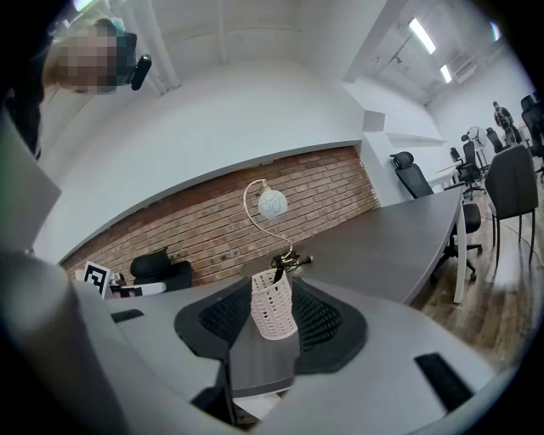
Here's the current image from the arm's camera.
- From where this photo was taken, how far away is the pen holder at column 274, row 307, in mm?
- 172 mm
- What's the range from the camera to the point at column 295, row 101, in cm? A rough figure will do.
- 102 cm
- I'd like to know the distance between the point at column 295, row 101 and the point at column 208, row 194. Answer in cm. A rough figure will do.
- 121 cm
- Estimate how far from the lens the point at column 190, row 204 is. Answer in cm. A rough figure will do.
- 90 cm
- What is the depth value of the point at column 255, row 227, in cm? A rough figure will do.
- 93 cm
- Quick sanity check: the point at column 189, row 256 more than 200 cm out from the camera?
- nope
